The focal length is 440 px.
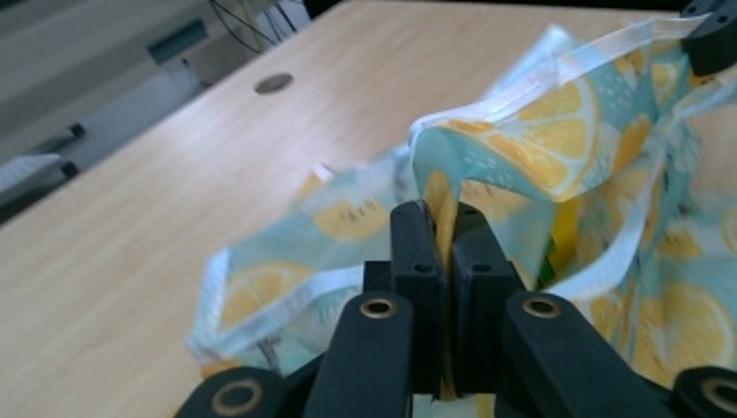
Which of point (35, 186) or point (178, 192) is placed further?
point (35, 186)

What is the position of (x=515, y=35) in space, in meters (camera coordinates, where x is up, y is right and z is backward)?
(0.196, 0.166, -0.494)

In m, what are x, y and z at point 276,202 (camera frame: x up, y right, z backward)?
(0.005, -0.077, -0.378)

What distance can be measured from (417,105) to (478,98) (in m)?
0.059

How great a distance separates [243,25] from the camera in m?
1.568

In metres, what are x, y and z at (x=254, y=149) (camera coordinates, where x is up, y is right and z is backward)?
(0.059, -0.113, -0.447)

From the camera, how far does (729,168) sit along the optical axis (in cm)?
28.3

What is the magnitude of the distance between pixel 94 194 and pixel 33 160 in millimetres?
1545

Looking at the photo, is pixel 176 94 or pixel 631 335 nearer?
pixel 631 335

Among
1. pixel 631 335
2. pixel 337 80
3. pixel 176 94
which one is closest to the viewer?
pixel 631 335

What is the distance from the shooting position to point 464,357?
0.080 meters

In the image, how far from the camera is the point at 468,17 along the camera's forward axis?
0.558 m

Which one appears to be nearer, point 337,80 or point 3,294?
point 3,294

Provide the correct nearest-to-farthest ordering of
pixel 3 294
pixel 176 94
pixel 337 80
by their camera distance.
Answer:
pixel 3 294 → pixel 337 80 → pixel 176 94

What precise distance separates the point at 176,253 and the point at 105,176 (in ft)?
0.608

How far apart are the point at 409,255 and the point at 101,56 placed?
4.949 feet

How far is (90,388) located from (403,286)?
29.3cm

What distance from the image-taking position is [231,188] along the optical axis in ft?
1.338

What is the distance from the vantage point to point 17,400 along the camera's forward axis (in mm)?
292

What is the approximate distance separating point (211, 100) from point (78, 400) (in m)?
0.372

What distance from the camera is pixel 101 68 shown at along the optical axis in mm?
1312

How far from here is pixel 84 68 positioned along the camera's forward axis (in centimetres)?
128.4

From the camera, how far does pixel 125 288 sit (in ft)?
1.130
